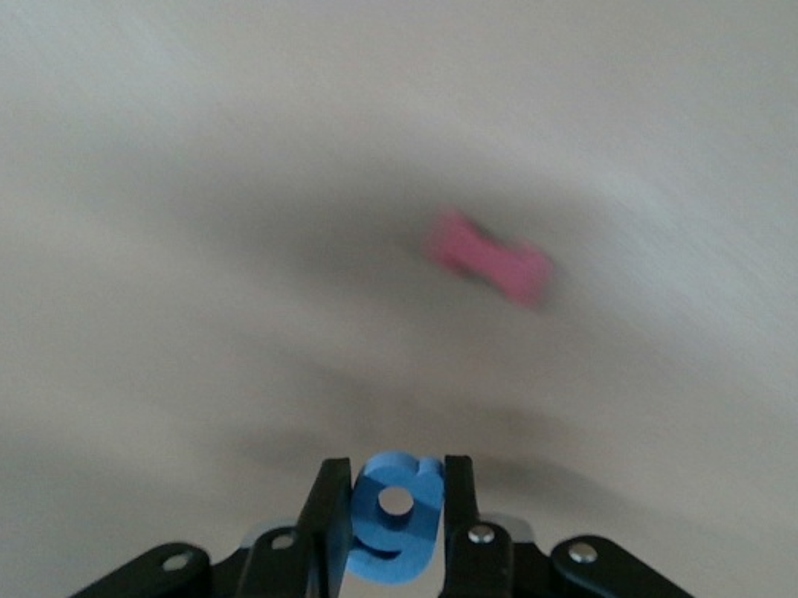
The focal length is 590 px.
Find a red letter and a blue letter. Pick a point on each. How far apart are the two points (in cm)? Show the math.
Red letter: pixel (489, 258), depth ≈ 17.3 cm
Blue letter: pixel (395, 517), depth ≈ 15.3 cm
Gap in the image plane ≈ 7.2 cm
Depth gap = 17.3 − 15.3 = 2.0 cm
Straight-line distance = √(gap in the image plane² + depth gap²) = √(7.2² + 2.0²) = 7.5 cm
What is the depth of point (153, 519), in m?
0.192
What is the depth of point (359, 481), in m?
0.148
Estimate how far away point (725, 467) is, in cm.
17.0
